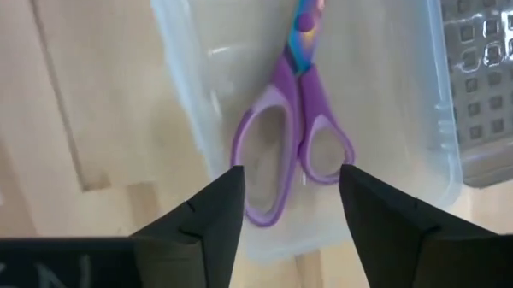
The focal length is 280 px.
The range from the camera to the purple-handled scissors at (294, 126) is 174 millimetres.
